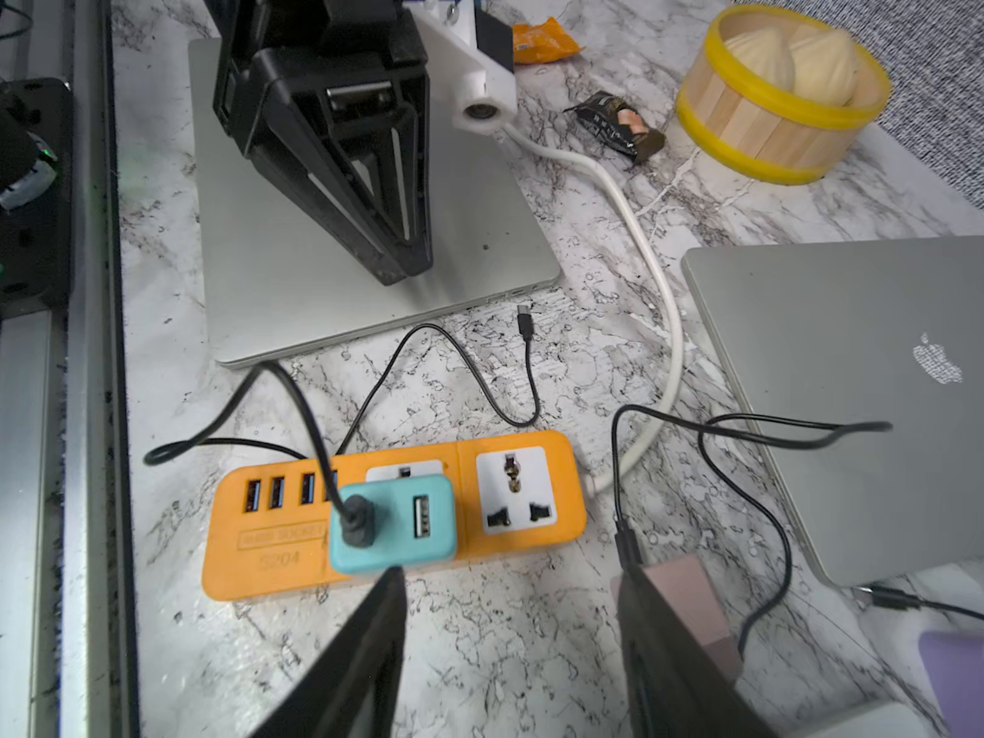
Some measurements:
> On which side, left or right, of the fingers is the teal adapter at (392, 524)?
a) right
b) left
b)
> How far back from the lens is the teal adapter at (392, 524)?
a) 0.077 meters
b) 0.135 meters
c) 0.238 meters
b)
